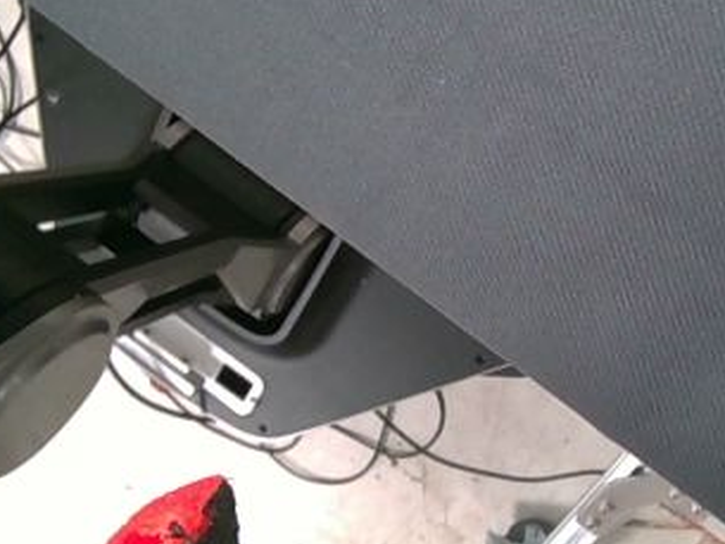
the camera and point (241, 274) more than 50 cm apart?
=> yes
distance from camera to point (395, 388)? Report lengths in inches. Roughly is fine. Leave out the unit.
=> 37
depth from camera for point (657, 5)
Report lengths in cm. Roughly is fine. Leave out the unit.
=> 14
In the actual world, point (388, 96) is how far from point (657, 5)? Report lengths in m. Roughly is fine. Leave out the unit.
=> 0.05
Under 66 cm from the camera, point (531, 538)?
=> no
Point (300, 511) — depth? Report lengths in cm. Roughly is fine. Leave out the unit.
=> 159
